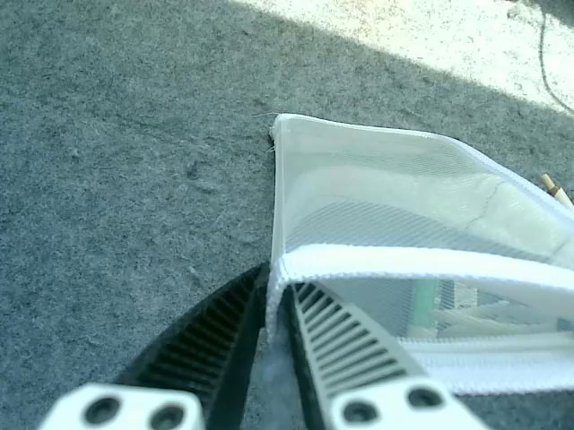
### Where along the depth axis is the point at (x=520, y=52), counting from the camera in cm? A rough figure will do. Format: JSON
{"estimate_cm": 31}

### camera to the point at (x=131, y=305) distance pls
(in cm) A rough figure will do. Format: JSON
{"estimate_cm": 27}

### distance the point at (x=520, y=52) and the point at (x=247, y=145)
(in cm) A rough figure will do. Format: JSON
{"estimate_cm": 22}

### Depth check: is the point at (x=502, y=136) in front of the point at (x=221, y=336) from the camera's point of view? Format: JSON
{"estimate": false}

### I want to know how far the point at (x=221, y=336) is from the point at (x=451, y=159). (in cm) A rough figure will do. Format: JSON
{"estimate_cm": 23}

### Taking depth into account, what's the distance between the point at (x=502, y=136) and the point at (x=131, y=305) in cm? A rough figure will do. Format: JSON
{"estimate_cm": 29}

